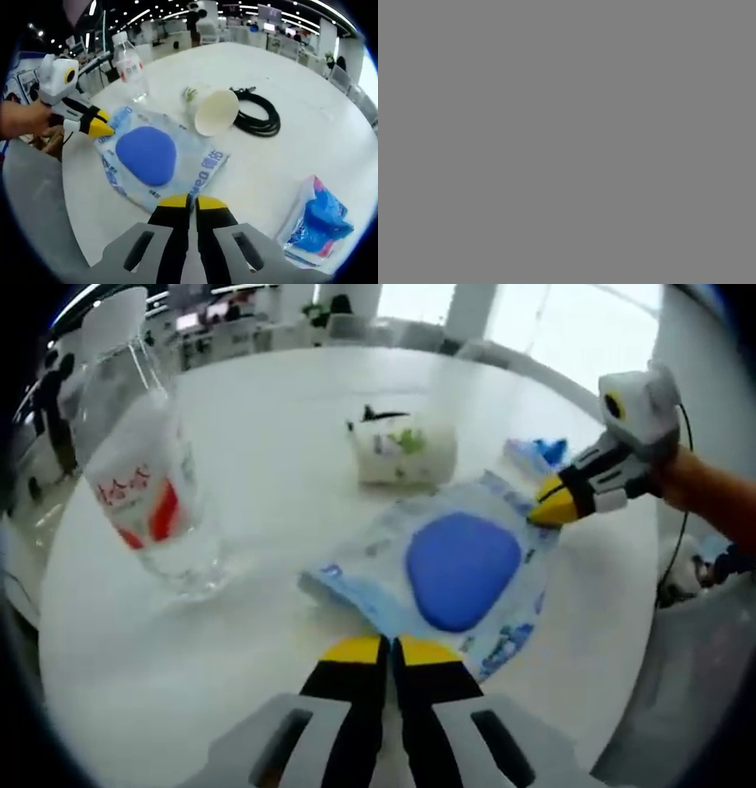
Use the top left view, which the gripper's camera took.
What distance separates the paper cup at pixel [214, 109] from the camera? approximately 15.8 cm
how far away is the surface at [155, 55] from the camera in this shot approximately 347.6 cm
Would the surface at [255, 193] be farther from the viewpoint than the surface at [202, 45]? no
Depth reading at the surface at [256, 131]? approximately 17.6 cm
